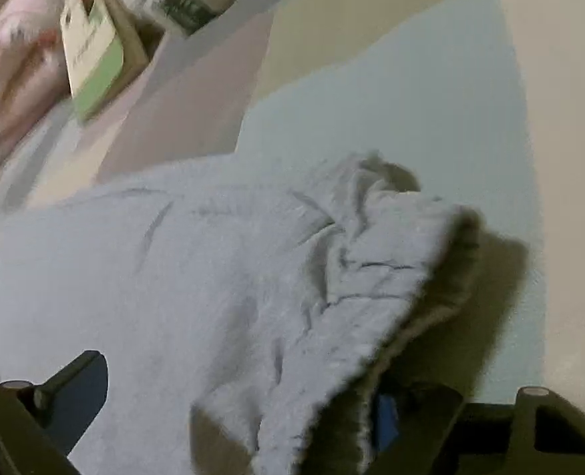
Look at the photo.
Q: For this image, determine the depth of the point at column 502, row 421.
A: Approximately 0.079 metres
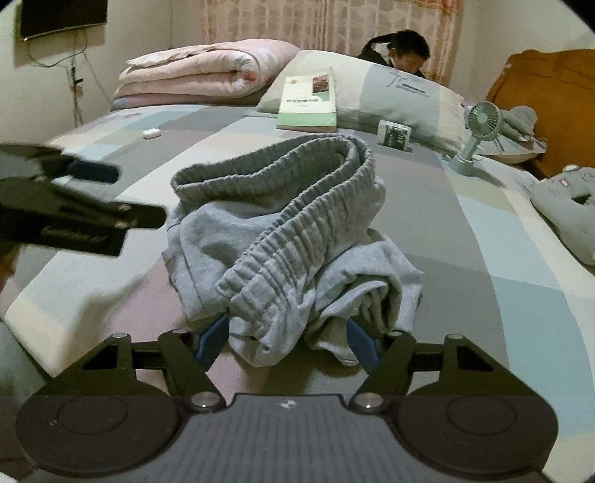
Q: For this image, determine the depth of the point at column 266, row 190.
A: Approximately 0.221 metres
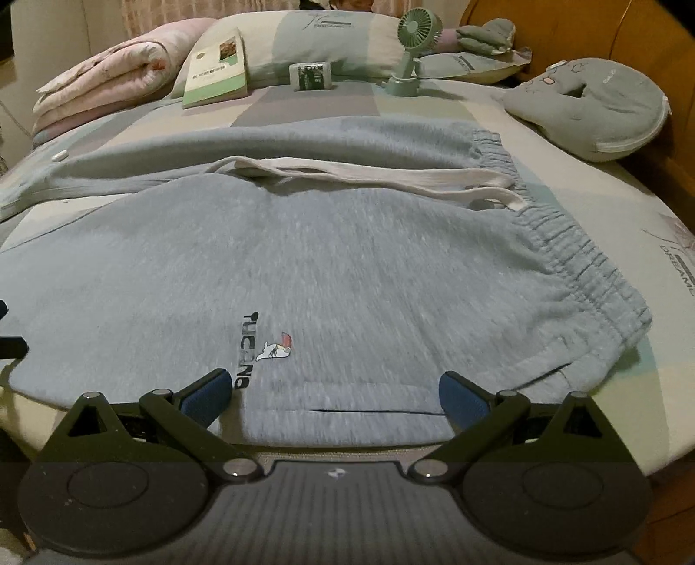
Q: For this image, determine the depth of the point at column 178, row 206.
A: Approximately 0.261 metres
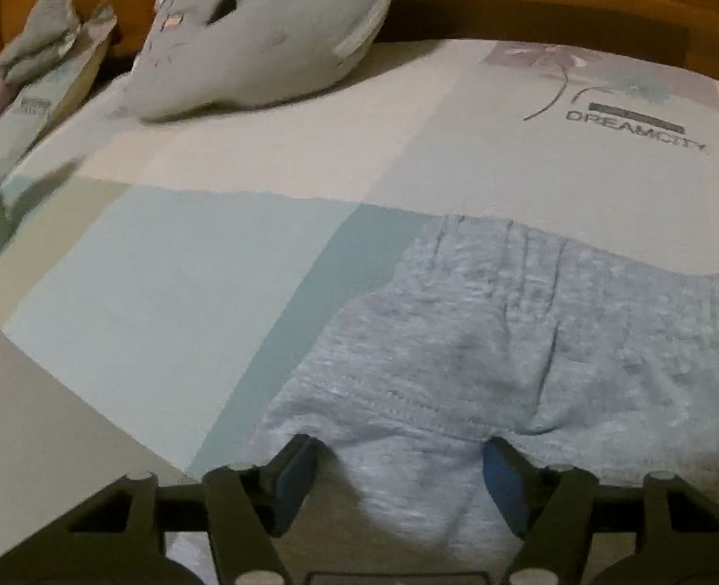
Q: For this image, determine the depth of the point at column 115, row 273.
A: Approximately 0.288 metres
